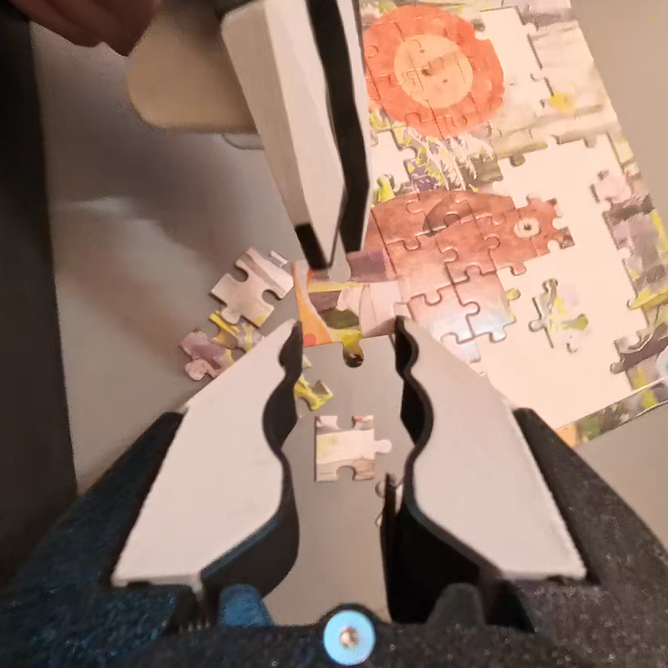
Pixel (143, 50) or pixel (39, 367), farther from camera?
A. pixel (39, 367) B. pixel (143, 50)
A
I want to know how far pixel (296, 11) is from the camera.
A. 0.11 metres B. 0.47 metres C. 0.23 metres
A
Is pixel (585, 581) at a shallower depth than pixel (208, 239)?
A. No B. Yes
B
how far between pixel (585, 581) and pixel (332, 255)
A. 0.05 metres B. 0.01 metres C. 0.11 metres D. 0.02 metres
C
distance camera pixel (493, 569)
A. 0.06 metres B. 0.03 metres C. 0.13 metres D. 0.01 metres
A
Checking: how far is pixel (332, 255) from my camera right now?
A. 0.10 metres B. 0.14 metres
B
